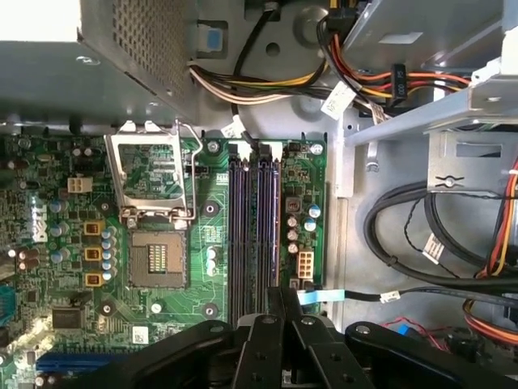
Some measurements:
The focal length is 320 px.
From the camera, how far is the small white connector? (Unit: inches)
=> 8.6in, roughly.
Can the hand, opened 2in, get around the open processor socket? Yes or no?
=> Yes
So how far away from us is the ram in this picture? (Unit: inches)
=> The camera is 8.3in from the ram.
